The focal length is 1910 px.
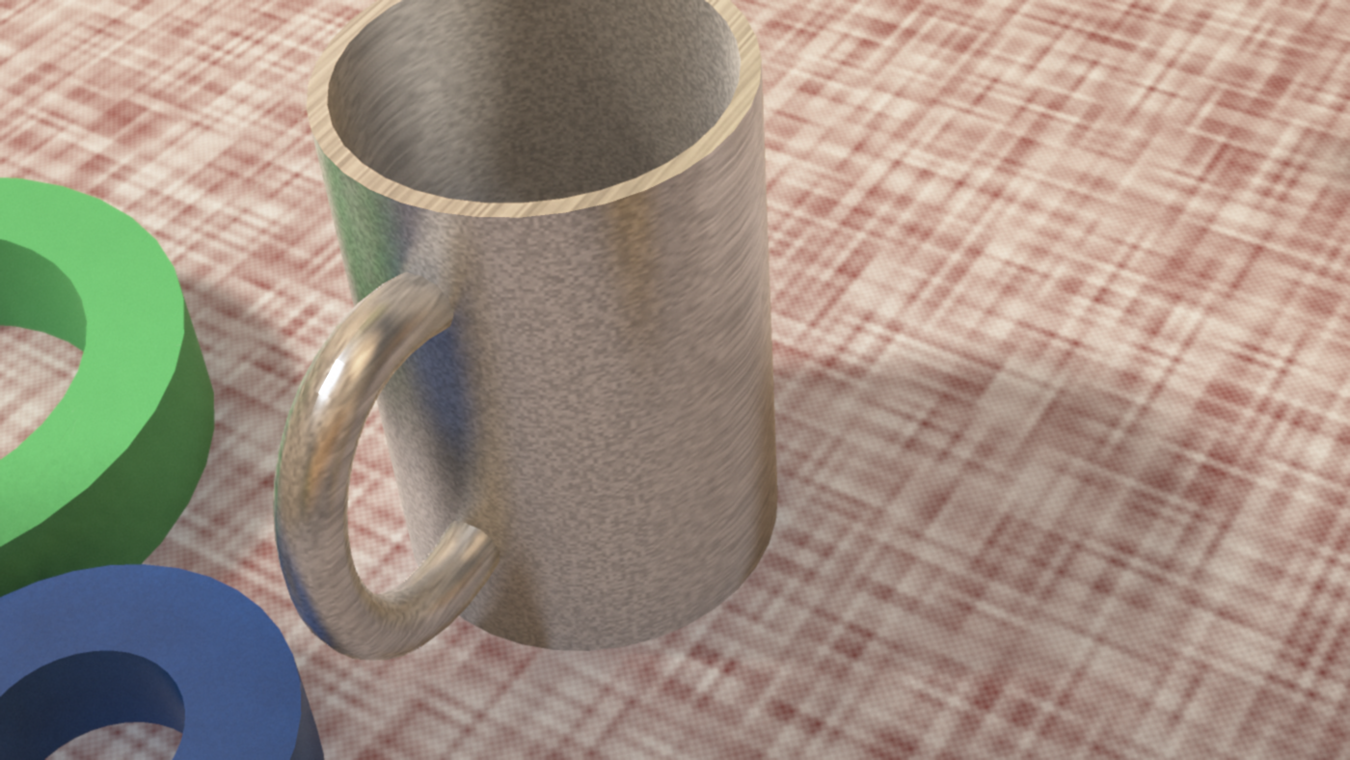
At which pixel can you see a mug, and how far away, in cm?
[540,321], 26.4 cm

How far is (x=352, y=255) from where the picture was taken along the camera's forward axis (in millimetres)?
275

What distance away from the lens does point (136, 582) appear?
0.308 meters

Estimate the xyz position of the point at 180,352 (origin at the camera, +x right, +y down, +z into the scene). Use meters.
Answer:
(-0.088, -0.005, 0.340)

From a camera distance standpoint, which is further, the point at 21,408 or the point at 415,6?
the point at 21,408

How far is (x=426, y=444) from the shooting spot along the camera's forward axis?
0.958ft

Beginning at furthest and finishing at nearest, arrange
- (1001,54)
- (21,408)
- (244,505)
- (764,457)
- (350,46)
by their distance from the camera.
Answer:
(1001,54)
(21,408)
(244,505)
(764,457)
(350,46)

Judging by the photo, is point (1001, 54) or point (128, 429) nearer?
point (128, 429)

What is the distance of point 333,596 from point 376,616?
1.3cm

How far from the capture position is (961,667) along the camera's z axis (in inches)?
12.15

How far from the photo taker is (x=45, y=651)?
0.298 m

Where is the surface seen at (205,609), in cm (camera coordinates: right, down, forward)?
(-7.4, 3.6, 30.3)

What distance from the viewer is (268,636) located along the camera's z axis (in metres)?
0.298

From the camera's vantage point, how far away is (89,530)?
1.053 feet

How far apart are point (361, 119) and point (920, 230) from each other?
0.137 metres

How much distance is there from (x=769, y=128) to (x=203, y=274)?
0.124m

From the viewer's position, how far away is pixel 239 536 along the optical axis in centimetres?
33.9

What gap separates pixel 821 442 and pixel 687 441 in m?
0.062
